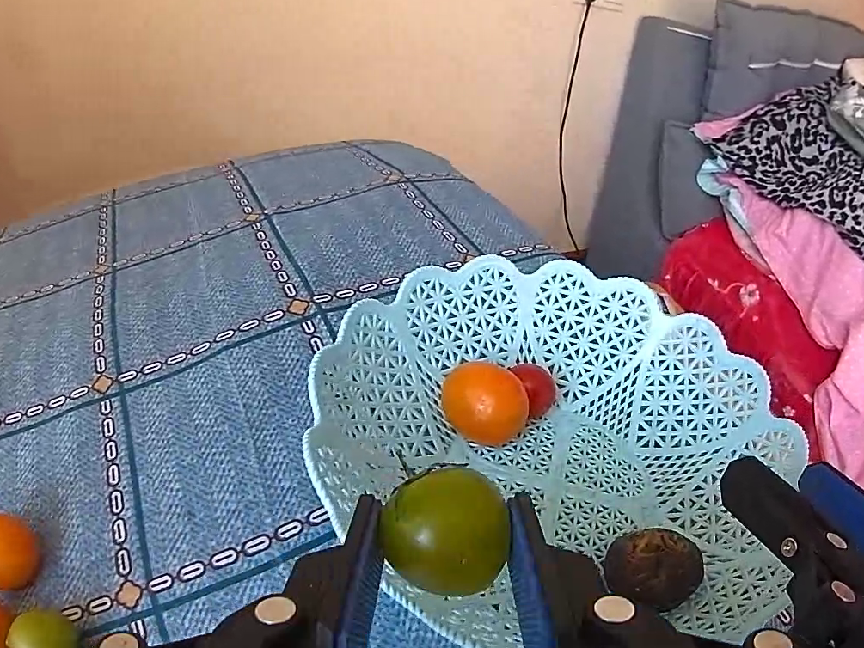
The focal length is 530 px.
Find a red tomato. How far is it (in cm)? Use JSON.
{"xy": [536, 388], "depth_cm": 25.2}
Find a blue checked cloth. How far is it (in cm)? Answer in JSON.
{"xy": [105, 341], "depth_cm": 27.6}
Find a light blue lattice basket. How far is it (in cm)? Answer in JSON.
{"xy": [672, 400], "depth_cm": 26.2}
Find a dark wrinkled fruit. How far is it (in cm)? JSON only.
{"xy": [652, 567], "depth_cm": 17.7}
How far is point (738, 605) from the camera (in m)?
0.159
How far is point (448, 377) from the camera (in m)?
0.242
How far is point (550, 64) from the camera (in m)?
1.154
